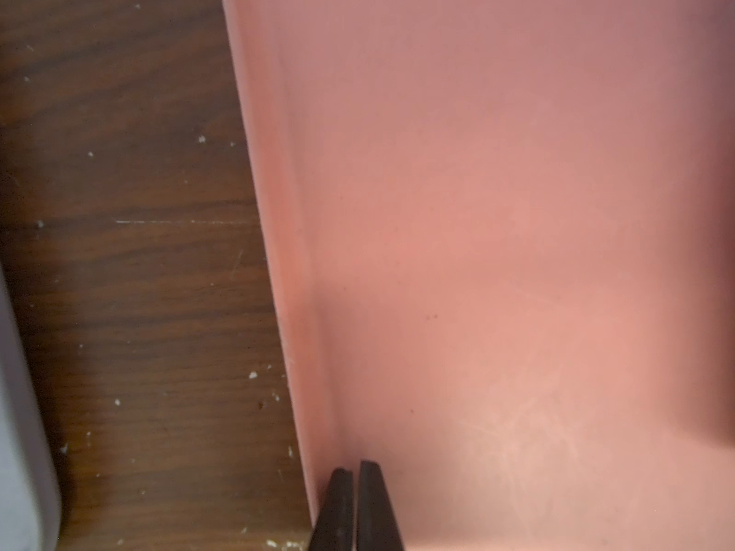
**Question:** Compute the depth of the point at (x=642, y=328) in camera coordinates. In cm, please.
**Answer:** 9.8 cm, roughly.

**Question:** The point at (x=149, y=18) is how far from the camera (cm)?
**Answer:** The depth is 9.3 cm.

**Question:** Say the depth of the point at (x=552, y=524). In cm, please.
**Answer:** Around 10.2 cm.

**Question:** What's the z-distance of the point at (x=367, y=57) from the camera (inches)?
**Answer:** Maybe 3.8 in.

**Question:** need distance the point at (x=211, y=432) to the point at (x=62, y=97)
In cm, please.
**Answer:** My estimate is 11.5 cm.

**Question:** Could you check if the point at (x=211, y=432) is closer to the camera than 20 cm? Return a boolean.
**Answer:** true

